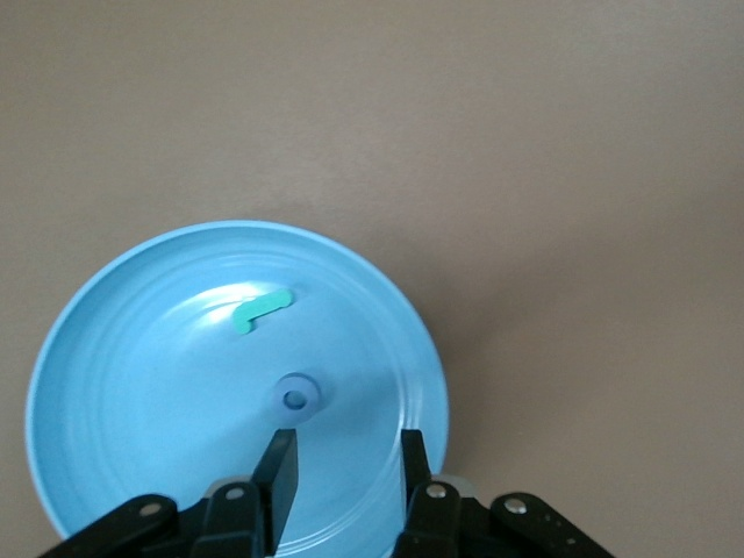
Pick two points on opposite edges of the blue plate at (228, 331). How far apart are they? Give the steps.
Physical size ≈ 19.2 cm
Edge pixels: (36, 367), (446, 404)
Size in pixels = √((446 − 36)² + (404 − 367)²) = 412 px
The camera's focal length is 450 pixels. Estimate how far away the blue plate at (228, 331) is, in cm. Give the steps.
Depth = focal length × physical size ÷ size in pixels = 450 × 19.2 ÷ 412 = 21.0 cm
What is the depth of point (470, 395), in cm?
25.3
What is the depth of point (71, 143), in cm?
22.2
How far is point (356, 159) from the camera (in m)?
0.24
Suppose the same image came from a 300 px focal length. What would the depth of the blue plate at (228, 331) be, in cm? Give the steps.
Depth = focal length × physical size ÷ size in pixels = 300 × 19.2 ÷ 412 = 14.0 cm
